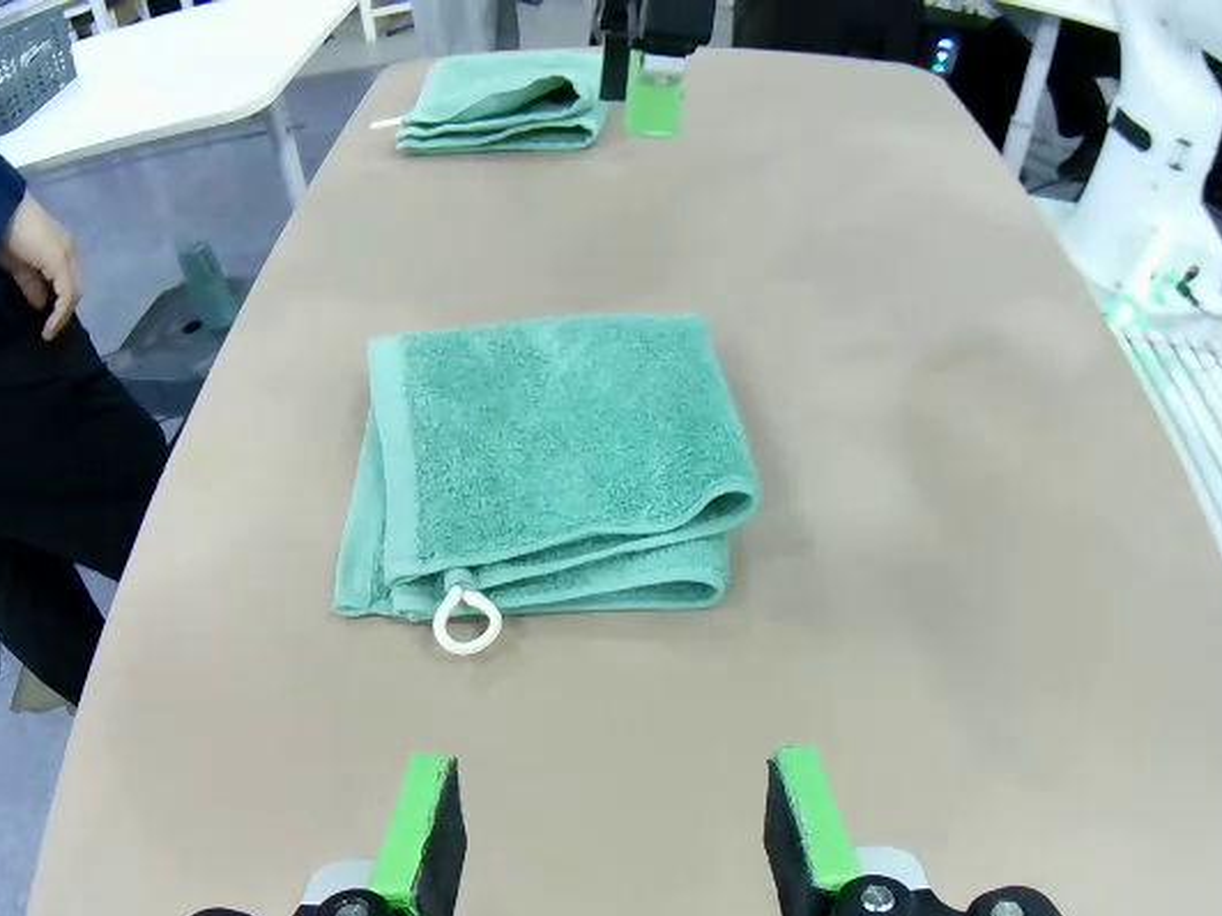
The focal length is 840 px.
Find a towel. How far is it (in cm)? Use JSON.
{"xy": [558, 461], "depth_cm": 40.4}
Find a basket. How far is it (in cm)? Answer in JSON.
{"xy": [1, 74], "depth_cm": 80.5}
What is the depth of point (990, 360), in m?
0.470
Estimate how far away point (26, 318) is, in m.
0.615
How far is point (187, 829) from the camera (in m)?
0.311
